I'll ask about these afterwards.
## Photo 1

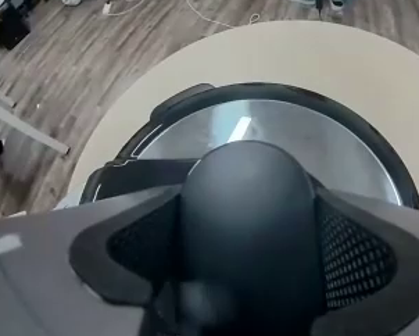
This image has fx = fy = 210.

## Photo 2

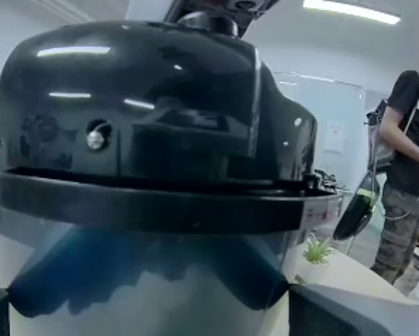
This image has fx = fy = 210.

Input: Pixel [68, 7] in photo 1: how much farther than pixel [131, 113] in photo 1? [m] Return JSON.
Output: {"answer_m": 1.7}
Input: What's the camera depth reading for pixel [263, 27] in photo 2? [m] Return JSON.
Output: {"answer_m": 3.7}
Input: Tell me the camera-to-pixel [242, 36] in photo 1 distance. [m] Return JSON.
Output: {"answer_m": 0.5}
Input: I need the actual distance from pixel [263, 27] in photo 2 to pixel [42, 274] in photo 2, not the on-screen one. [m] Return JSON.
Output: {"answer_m": 4.7}
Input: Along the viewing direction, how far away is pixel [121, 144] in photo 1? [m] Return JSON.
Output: {"answer_m": 0.5}
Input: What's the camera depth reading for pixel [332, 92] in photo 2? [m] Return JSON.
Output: {"answer_m": 3.6}
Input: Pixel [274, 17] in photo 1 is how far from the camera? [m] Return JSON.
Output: {"answer_m": 1.4}
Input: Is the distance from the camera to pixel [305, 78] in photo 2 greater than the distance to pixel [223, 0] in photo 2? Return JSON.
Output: {"answer": true}
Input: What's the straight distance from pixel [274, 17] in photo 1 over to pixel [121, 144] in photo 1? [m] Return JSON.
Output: {"answer_m": 1.7}
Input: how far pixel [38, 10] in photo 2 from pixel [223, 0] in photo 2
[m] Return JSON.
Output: {"answer_m": 4.0}
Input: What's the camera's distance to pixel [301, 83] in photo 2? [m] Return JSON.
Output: {"answer_m": 3.7}
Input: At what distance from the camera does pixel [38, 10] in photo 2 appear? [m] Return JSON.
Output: {"answer_m": 2.2}
